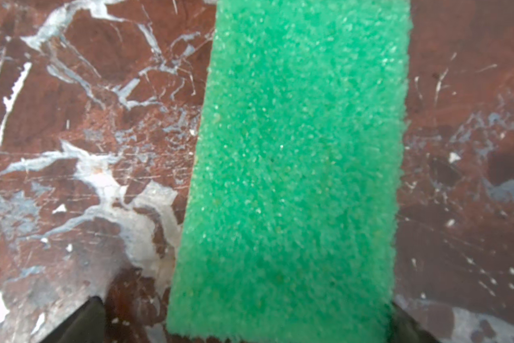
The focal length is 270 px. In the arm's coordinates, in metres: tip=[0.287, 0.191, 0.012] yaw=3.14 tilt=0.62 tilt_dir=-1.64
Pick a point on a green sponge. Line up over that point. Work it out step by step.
Green sponge: pixel (308, 90)
Going straight down, the gripper lands at: (237, 302)
Error right in the image ≈ 0.025 m
Error up in the image ≈ 0.073 m
Image right, in the arm's axes = (cos(yaw), sin(yaw)) = (cos(3.14), sin(3.14)) = (-1.000, 0.002)
Image up, in the arm's axes = (-sin(yaw), cos(yaw)) = (-0.002, -1.000)
Move = error right × image right + error up × image up = 0.025 × (-1.000, 0.002) + 0.073 × (-0.002, -1.000) = (-0.025, -0.073) m
Goal = tip + move = (0.287, 0.191) + (-0.025, -0.073) = (0.262, 0.118) m
Distance to move = √((-0.025)² + (-0.073)²) = 0.077 m
Already lined up (within 0.02 m)? 0.077 ≥ 0.02, so no
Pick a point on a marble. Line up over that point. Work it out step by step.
Marble: pixel (36, 22)
Going straight down, the gripper lands at: (237, 302)
Error right in the image ≈ -0.082 m
Error up in the image ≈ 0.101 m
Image right, in the arm's axes = (cos(yaw), sin(yaw)) = (cos(3.14), sin(3.14)) = (-1.000, 0.002)
Image up, in the arm's axes = (-sin(yaw), cos(yaw)) = (-0.002, -1.000)
Move = error right × image right + error up × image up = -0.082 × (-1.000, 0.002) + 0.101 × (-0.002, -1.000) = (0.082, -0.101) m
Goal = tip + move = (0.287, 0.191) + (0.082, -0.101) = (0.369, 0.090) m
Distance to move = √(0.082² + (-0.101)²) = 0.130 m
Already lined up (within 0.02 m)? 0.130 ≥ 0.02, so no
